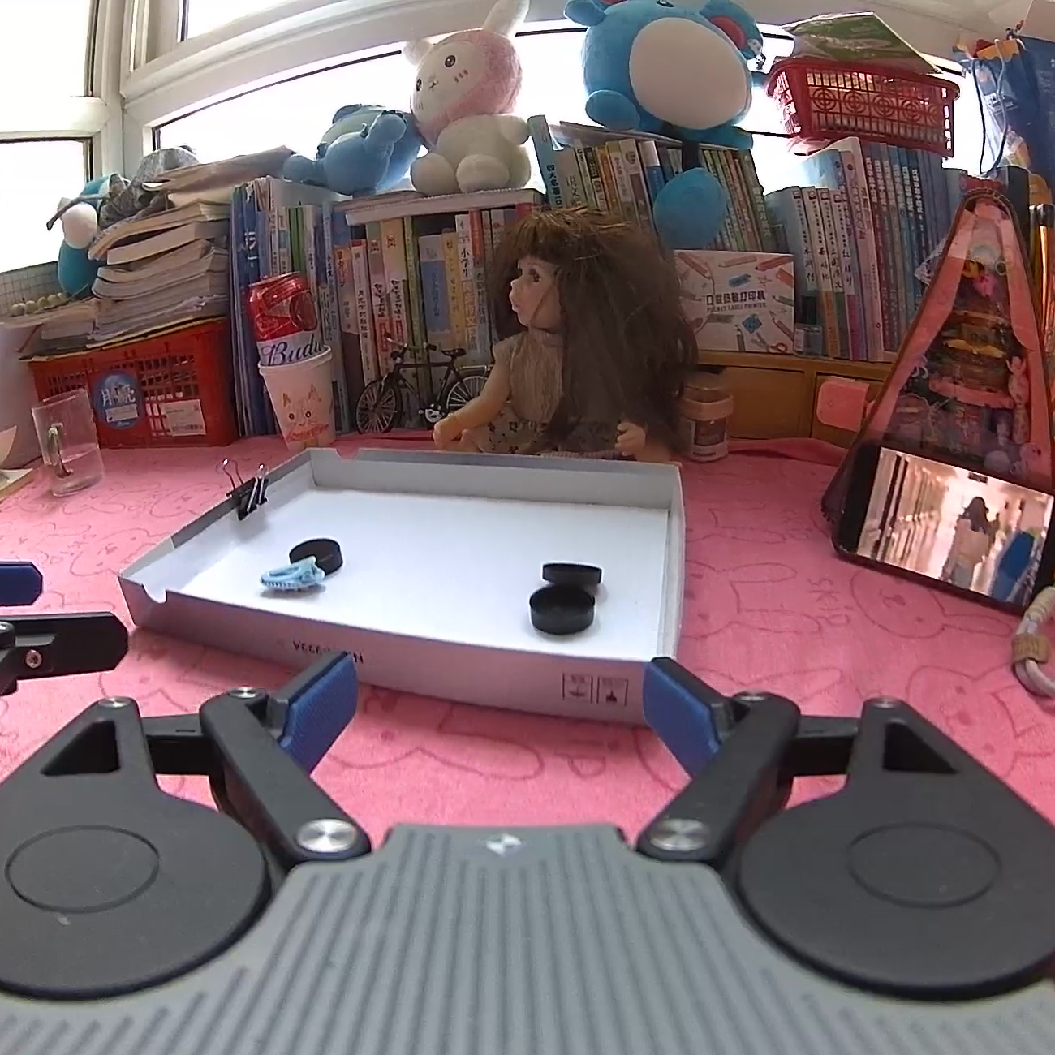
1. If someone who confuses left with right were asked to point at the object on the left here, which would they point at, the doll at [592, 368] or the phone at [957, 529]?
the phone
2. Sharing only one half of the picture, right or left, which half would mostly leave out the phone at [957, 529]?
left
